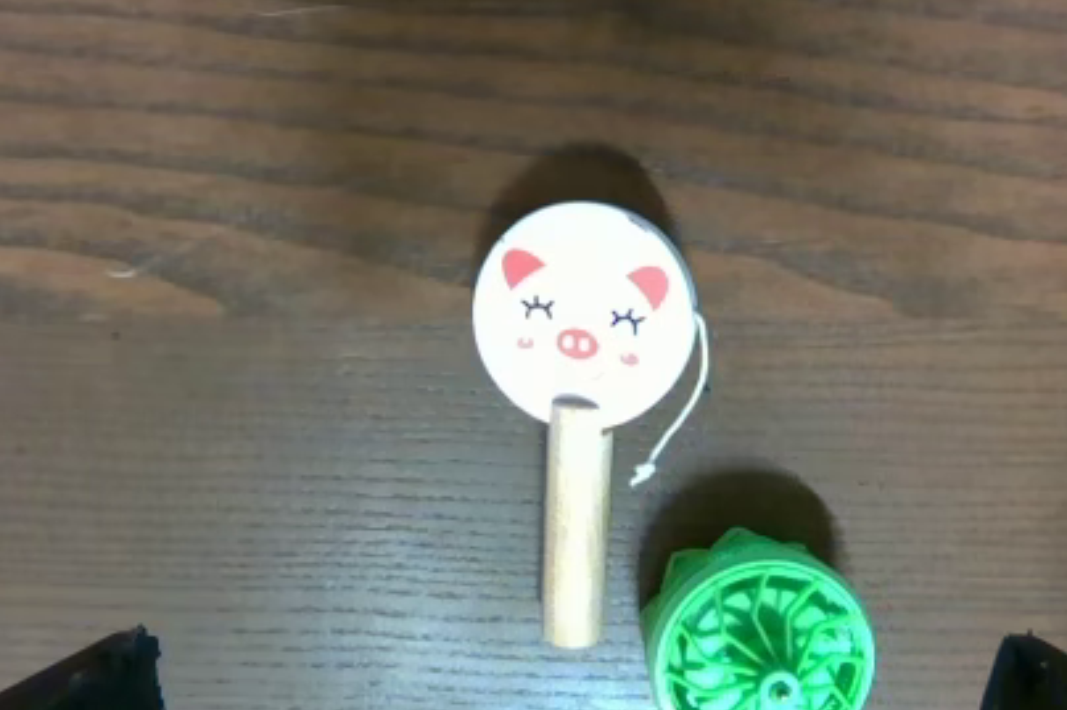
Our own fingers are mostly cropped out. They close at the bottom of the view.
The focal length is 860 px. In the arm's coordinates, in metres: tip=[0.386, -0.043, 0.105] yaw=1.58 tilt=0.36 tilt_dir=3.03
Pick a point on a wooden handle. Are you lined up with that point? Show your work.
Wooden handle: pixel (582, 442)
Where the gripper would land: (534, 468)
Offset right in the image ~ 0.010 m
Offset up in the image ~ 0.010 m
Image right, in the arm's axes = (cos(yaw), sin(yaw)) = (cos(1.58), sin(1.58)) = (-0.009, 1.000)
Image up, in the arm's axes = (-sin(yaw), cos(yaw)) = (-1.000, -0.009)
Move = offset right * image right + offset up * image up = 0.010 * (-0.009, 1.000) + 0.010 * (-1.000, -0.009) = (-0.010, 0.010) m
Target = tip + move = (0.386, -0.043) + (-0.010, 0.010) = (0.376, -0.033) m
Distance to move = sqrt((-0.010)**2 + 0.010**2) = 0.014 m
Lined up (within 0.02 m)? 0.014 < 0.02, so yes
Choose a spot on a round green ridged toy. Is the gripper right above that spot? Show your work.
Round green ridged toy: pixel (756, 629)
Where the gripper would land: (534, 468)
Offset right in the image ~ 0.050 m
Offset up in the image ~ -0.031 m
Image right, in the arm's axes = (cos(yaw), sin(yaw)) = (cos(1.58), sin(1.58)) = (-0.009, 1.000)
Image up, in the arm's axes = (-sin(yaw), cos(yaw)) = (-1.000, -0.009)
Move = offset right * image right + offset up * image up = 0.050 * (-0.009, 1.000) + (-0.031) * (-1.000, -0.009) = (0.031, 0.050) m
Target = tip + move = (0.386, -0.043) + (0.031, 0.050) = (0.417, 0.007) m
Distance to move = sqrt(0.031**2 + 0.050**2) = 0.059 m
Lined up (within 0.02 m)? 0.059 >= 0.02, so no
